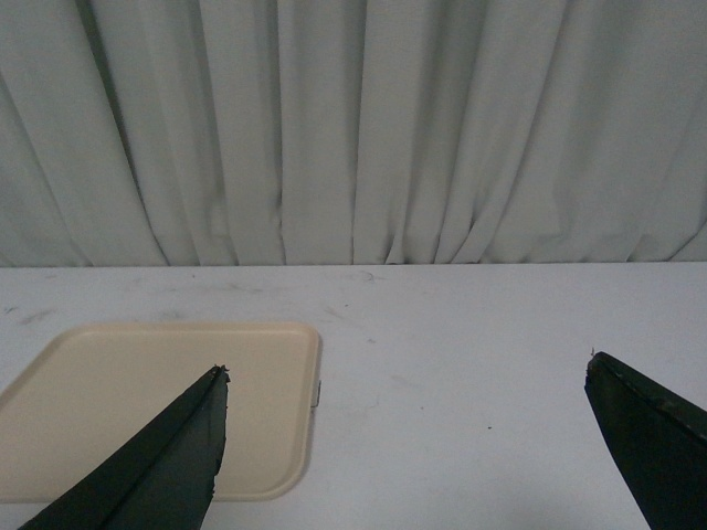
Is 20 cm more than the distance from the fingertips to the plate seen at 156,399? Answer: No.
